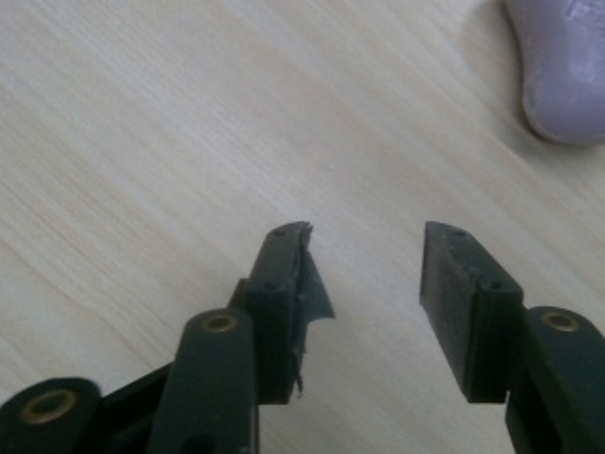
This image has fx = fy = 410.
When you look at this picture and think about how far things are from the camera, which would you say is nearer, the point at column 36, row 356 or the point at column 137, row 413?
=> the point at column 137, row 413
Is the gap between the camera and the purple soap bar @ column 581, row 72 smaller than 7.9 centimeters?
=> no
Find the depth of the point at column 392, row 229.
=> about 15.2 centimeters
